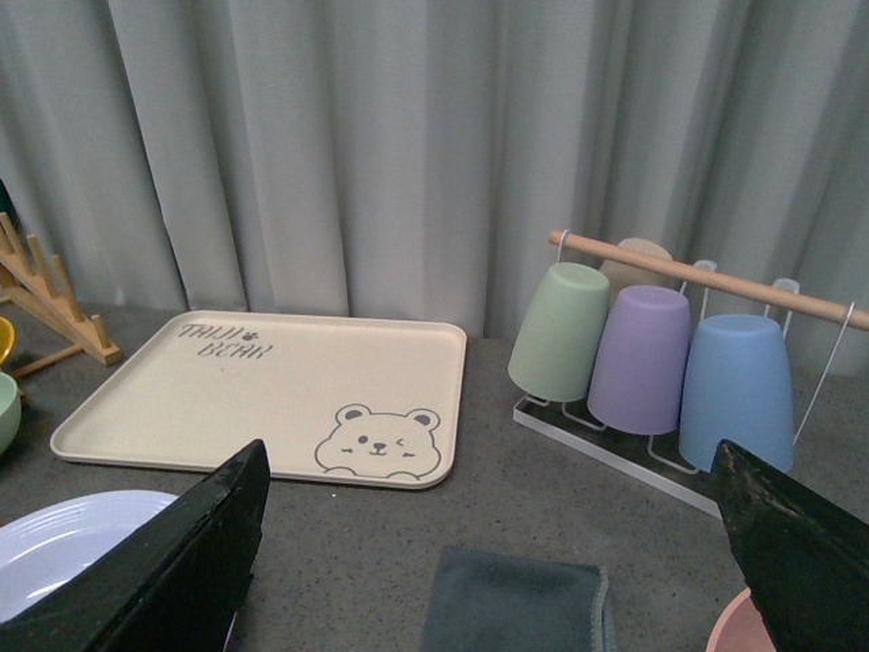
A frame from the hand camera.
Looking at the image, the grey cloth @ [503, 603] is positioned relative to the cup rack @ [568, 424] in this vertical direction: down.
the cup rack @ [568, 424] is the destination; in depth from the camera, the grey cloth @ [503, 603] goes farther
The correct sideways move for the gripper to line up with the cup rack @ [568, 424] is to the right.
